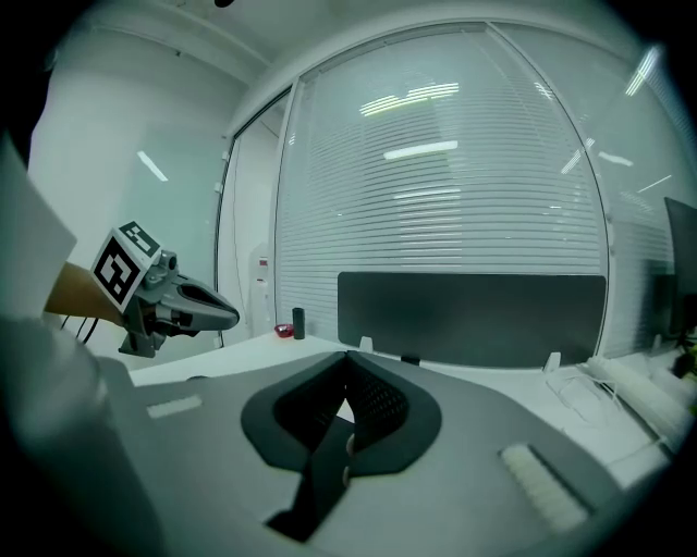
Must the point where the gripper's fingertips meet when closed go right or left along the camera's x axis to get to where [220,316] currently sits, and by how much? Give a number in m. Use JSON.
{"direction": "left", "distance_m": 0.154}

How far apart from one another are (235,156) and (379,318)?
2.356 meters

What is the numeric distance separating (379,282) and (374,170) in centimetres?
36.5

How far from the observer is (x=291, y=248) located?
2.233 ft

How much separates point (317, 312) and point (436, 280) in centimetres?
42.9

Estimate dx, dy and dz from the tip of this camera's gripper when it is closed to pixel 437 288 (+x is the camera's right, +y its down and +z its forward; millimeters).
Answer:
(224, -13, 268)

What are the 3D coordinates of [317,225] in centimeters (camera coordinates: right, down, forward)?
(-11.8, -17.8, 60.6)

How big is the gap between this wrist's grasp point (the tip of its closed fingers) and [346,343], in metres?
0.438

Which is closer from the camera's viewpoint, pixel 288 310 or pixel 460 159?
pixel 460 159

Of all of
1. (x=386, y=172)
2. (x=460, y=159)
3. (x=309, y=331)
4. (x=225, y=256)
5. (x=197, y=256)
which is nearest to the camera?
(x=460, y=159)

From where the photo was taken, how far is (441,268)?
400 mm

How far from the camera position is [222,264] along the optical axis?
1562 mm

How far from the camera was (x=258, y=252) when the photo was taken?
6.004ft

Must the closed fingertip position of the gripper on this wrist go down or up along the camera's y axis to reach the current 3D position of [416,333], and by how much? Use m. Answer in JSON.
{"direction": "down", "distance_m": 0.107}

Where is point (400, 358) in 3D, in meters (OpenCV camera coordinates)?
(0.146, 0.243, 0.424)

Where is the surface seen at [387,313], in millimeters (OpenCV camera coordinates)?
(106, 114, 441)

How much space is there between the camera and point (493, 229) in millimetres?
329

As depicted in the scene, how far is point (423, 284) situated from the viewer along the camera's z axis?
0.393 m

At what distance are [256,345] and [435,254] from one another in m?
0.637

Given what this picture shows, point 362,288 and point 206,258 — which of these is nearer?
point 362,288

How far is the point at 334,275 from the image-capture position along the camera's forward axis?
1.862 ft

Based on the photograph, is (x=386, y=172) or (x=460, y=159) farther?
(x=386, y=172)

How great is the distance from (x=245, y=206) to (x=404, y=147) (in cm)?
196.3

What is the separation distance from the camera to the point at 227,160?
1206 mm

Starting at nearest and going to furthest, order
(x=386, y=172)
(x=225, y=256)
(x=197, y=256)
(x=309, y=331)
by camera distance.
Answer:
(x=386, y=172)
(x=309, y=331)
(x=197, y=256)
(x=225, y=256)

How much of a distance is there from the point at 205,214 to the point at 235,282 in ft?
2.732

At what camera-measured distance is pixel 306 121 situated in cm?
65.2
